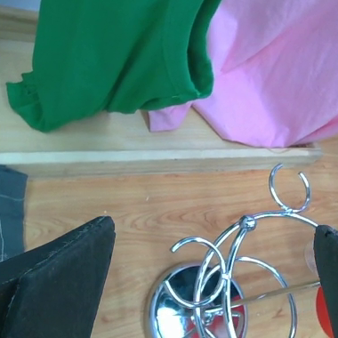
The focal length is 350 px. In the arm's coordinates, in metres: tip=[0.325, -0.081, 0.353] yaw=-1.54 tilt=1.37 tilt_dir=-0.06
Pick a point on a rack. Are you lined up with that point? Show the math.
Rack: pixel (181, 319)
Where the gripper would land if lowered straight down: (99, 311)
Offset right in the image ≈ 0.102 m
Offset up in the image ≈ -0.002 m
Image right, in the arm's axes = (cos(yaw), sin(yaw)) = (cos(-1.54), sin(-1.54)) = (0.031, -1.000)
Image up, in the arm's axes = (-sin(yaw), cos(yaw)) = (1.000, 0.031)
Move = offset right × image right + offset up × image up = 0.102 × (0.031, -1.000) + (-0.002) × (1.000, 0.031) = (0.001, -0.102) m
Goal = tip + move = (0.325, -0.081) + (0.001, -0.102) = (0.326, -0.183) m
Length of the move = √(0.001² + (-0.102)²) = 0.102 m
Lined up (within 0.02 m)? 0.102 ≥ 0.02, so no
